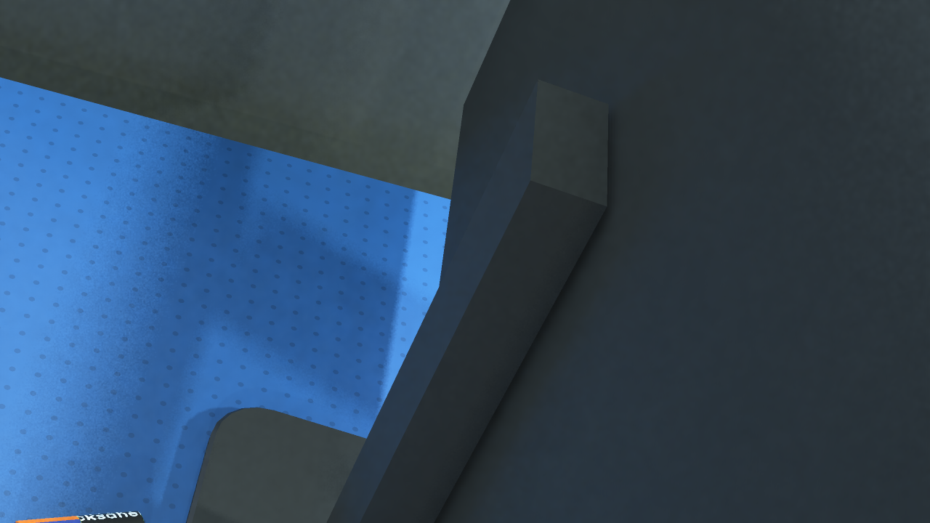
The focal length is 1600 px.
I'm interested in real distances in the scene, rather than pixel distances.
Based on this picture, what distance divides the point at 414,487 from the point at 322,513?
151mm

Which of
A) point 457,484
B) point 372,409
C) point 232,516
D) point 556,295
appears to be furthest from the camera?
point 372,409

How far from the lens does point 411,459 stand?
564mm

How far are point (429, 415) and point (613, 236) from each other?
11.3 cm

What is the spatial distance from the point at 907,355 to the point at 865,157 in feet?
0.184

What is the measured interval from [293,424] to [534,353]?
0.820ft

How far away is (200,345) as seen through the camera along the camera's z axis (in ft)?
2.546

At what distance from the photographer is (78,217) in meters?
0.810

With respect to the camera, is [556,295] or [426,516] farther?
[426,516]

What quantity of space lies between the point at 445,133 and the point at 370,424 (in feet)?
0.824

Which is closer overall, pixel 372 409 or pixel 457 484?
pixel 457 484

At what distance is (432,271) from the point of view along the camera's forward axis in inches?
34.50

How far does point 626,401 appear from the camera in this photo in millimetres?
408

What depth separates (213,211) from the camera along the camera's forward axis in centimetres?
84.9

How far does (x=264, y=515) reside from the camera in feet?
2.304

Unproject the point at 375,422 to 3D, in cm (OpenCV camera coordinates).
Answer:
(-3.5, 6.3, 62.9)

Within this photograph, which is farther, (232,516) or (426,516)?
(232,516)

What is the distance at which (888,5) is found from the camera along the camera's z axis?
321 mm

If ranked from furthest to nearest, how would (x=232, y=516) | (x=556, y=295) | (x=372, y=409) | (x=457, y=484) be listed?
1. (x=372, y=409)
2. (x=232, y=516)
3. (x=457, y=484)
4. (x=556, y=295)

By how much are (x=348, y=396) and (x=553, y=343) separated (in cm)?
29.9

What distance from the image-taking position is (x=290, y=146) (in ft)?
3.201

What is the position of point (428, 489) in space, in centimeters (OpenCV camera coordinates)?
(-1.3, 8.2, 57.4)

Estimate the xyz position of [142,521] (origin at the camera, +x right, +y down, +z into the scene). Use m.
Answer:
(-0.133, 0.107, 0.658)
